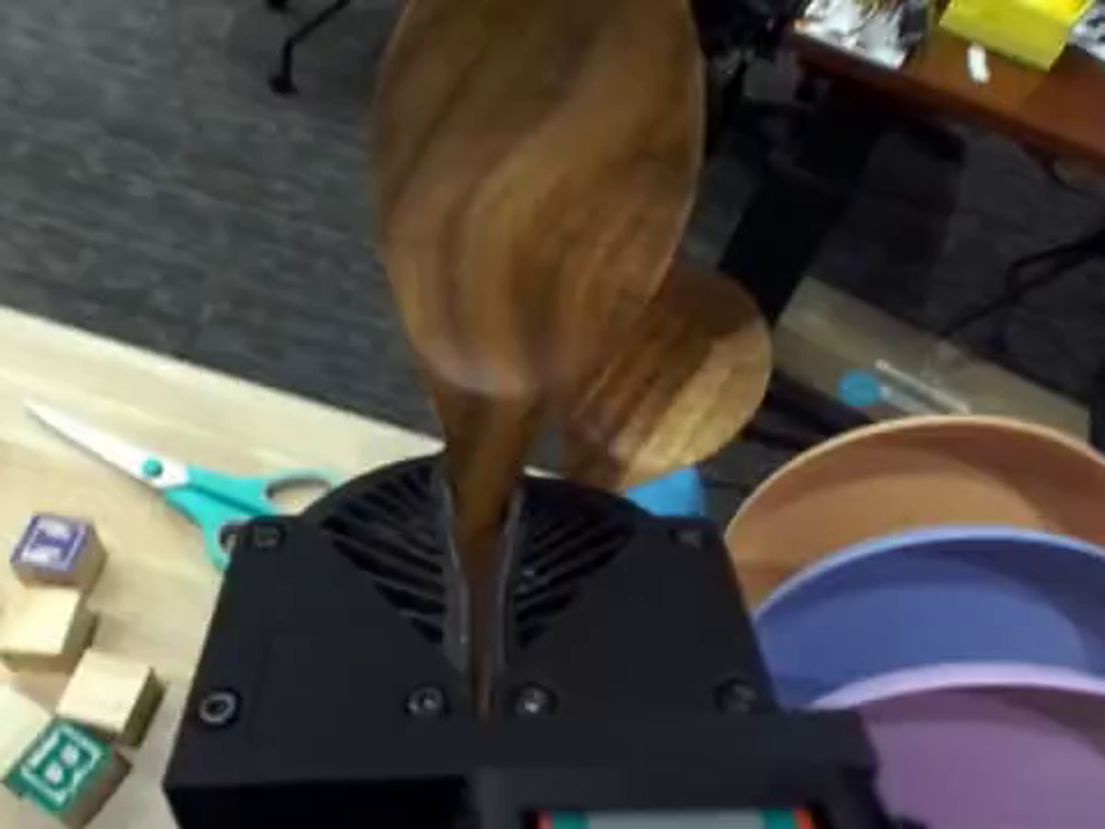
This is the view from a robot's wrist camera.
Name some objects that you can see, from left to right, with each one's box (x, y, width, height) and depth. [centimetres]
- wooden letter block: [5, 721, 124, 106]; 34.6 cm
- wooden letter block: [12, 514, 94, 78]; 40.6 cm
- teal scissors: [25, 401, 309, 172]; 46.0 cm
- wooden letter block: [55, 652, 108, 94]; 36.8 cm

